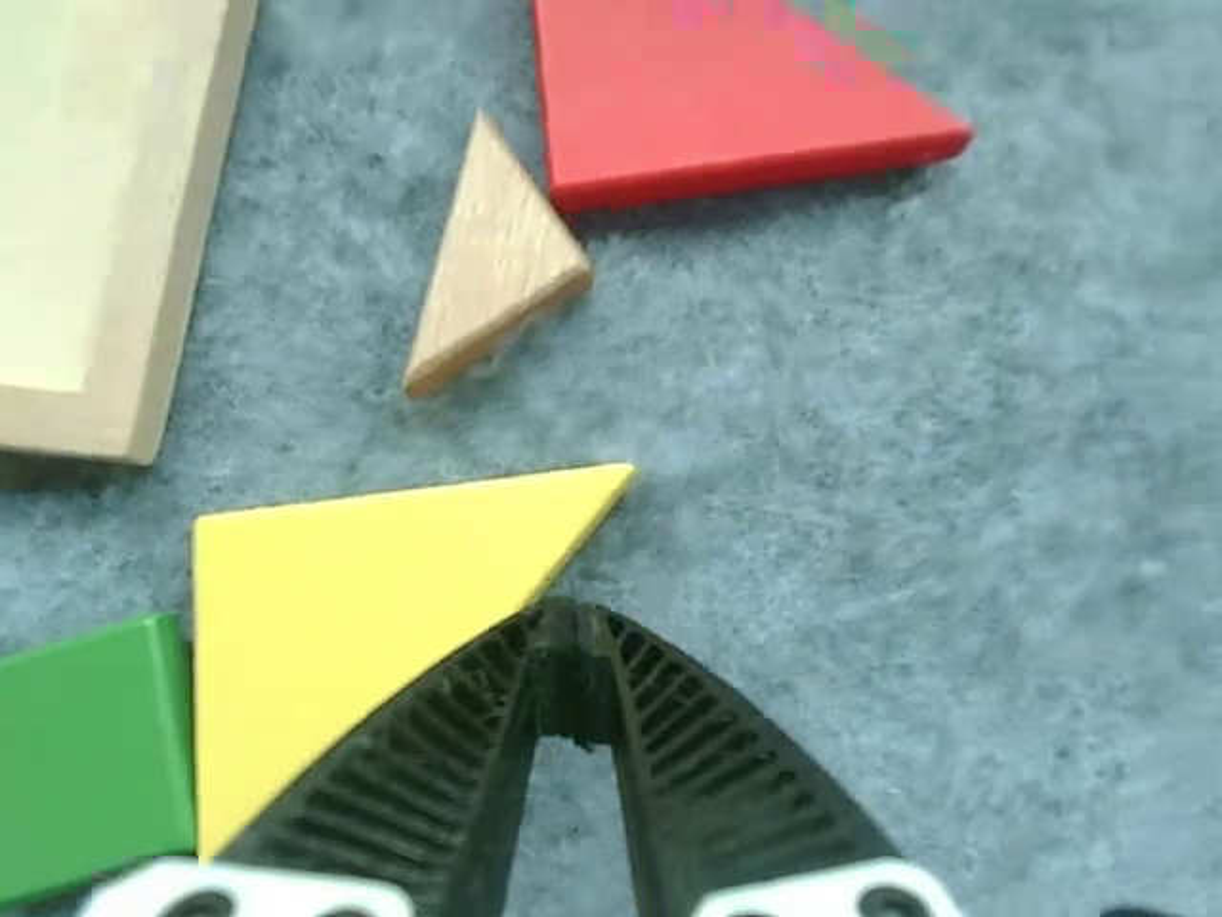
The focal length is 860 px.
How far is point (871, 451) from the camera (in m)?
0.140
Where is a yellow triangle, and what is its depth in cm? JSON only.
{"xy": [329, 602], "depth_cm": 13.0}
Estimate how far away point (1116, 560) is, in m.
0.136
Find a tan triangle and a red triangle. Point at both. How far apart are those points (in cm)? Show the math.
Tan triangle: pixel (510, 262), depth ≈ 13.7 cm
Red triangle: pixel (669, 106), depth ≈ 14.0 cm
Difference in the image plane ≈ 3.6 cm
Depth difference = 14.0 − 13.7 = 0.3 cm
Distance = √(difference in the image plane² + depth difference²) = √(3.6² + 0.3²) = 3.6 cm
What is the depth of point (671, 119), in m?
0.140
